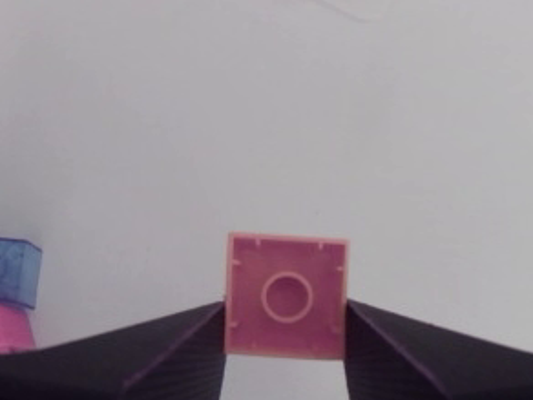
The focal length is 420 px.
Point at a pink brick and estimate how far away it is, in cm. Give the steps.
Position in the image: (283, 269)
Endpoints: (227, 293), (346, 299)
Size in the image = sqrt((346 - 227)**2 + (299 - 293)**2) = 119 px
True size ~ 2.9 cm
Distance from the camera = focal length * true size / size in the image = 420 * 2.9 / 119 = 10.2 cm
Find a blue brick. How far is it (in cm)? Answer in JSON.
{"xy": [8, 258], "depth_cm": 16.5}
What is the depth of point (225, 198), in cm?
20.7
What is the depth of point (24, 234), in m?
0.19
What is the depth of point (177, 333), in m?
0.07
